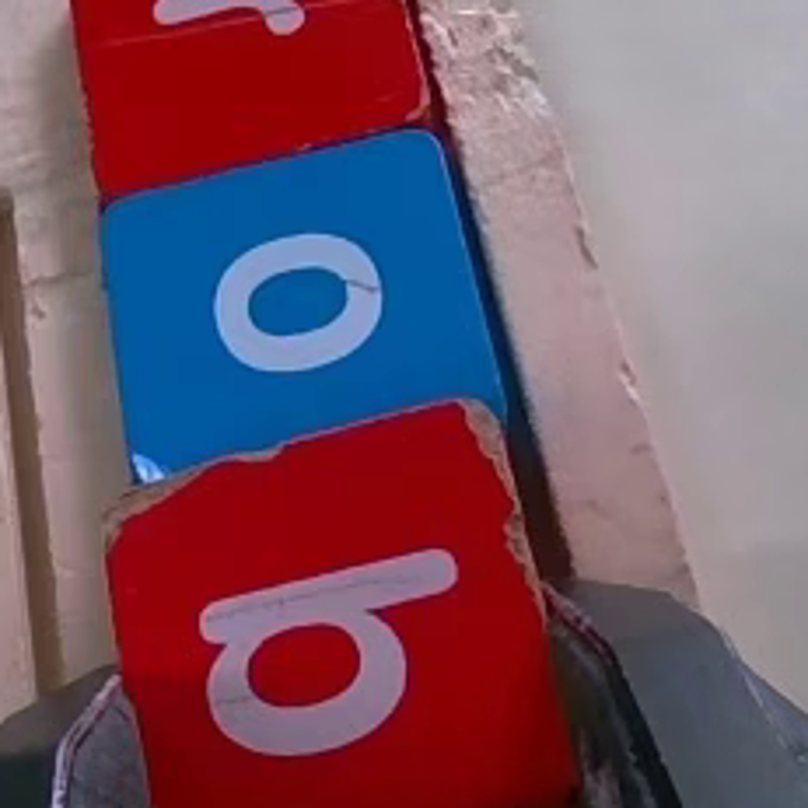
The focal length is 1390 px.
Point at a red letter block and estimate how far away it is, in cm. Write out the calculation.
Pixel: (323, 599)
Opposite edges: (129, 688), (540, 603)
Size in pixels = sqrt((540 - 129)^2 + (688 - 603)^2) = 420 px
Real size ≈ 2.9 cm
Depth = focal length * real size / size in pixels = 1390 * 2.9 / 420 = 9.6 cm
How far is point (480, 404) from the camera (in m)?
0.100
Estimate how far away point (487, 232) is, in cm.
12.2
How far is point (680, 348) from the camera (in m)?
0.119
